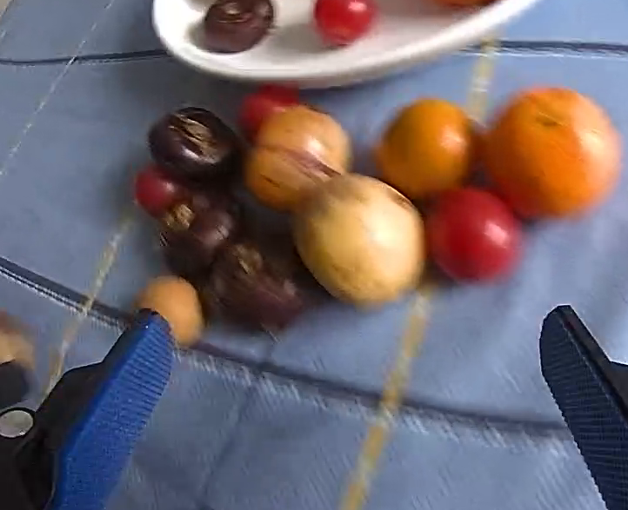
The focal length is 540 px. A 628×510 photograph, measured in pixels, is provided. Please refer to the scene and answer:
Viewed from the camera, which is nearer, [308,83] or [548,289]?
[548,289]

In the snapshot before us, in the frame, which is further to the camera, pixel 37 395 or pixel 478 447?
pixel 37 395

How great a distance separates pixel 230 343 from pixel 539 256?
122 mm

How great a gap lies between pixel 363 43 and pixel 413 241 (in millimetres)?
120

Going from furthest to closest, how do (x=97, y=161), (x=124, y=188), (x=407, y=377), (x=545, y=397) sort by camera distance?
(x=97, y=161)
(x=124, y=188)
(x=407, y=377)
(x=545, y=397)

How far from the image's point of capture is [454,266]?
170 mm

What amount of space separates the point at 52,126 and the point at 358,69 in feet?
0.807

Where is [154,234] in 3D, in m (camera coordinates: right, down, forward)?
(-0.077, -0.008, 0.252)

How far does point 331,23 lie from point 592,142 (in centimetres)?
13.2

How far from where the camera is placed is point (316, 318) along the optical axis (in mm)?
201

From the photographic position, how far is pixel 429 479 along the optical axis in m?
0.161

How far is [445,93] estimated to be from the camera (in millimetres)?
223

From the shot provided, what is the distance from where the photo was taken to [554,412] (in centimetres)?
15.4

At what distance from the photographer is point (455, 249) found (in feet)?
0.551

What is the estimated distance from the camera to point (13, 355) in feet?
0.673

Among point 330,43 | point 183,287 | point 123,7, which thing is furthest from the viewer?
point 123,7

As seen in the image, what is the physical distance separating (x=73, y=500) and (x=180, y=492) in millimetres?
127

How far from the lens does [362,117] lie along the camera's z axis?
9.22 inches

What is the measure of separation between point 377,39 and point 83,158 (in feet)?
0.622

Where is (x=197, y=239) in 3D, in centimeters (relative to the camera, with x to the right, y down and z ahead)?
(-4.7, -0.6, 21.3)

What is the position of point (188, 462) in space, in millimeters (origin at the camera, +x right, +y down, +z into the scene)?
(-49, 82, 194)

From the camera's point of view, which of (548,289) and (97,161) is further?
(97,161)

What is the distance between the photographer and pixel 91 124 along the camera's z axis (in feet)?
1.040
